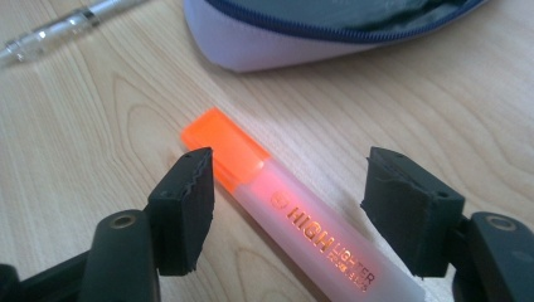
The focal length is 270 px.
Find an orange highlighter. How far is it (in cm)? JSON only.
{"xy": [353, 273], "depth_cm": 9.4}
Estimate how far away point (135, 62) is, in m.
0.169
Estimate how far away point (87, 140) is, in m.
0.144
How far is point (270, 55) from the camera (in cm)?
13.6
